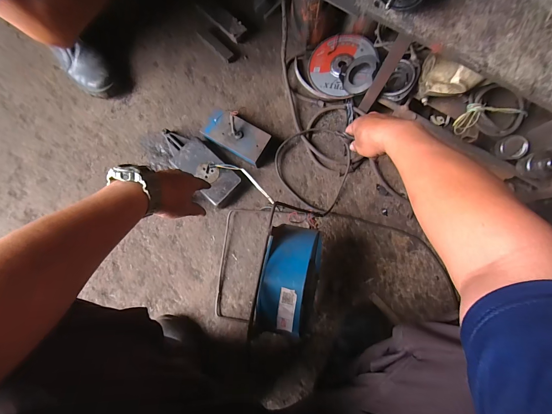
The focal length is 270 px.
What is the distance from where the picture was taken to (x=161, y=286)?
66.6cm

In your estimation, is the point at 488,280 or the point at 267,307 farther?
the point at 267,307

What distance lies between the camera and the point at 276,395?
0.625 meters

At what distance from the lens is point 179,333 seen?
602 millimetres

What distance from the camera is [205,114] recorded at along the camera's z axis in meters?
0.728

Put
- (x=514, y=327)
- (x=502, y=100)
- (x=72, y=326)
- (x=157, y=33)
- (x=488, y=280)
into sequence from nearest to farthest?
1. (x=514, y=327)
2. (x=488, y=280)
3. (x=72, y=326)
4. (x=502, y=100)
5. (x=157, y=33)

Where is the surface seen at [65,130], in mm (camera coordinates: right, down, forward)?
(-558, -204, 720)

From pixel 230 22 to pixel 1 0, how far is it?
492 millimetres

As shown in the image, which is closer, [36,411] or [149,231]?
[36,411]

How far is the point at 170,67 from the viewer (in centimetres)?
74.4

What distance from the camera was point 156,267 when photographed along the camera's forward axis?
67.2 centimetres

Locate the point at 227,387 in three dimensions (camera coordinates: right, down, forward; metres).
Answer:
(-0.100, 0.374, 0.562)

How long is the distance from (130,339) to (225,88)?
24.88 inches

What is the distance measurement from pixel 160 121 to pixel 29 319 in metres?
0.597

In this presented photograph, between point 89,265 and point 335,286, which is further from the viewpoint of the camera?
point 335,286

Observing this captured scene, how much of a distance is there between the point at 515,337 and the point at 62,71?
1035 millimetres

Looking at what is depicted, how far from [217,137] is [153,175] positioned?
0.326m

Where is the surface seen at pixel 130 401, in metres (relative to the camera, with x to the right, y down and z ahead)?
(-0.165, 0.220, 0.307)

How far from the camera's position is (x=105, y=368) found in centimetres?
29.7

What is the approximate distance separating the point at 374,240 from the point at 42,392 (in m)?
0.627

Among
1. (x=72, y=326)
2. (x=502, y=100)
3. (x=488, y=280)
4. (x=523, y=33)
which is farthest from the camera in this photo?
(x=502, y=100)

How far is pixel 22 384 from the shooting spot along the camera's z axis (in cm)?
23.4

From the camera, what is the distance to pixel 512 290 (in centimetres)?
20.2
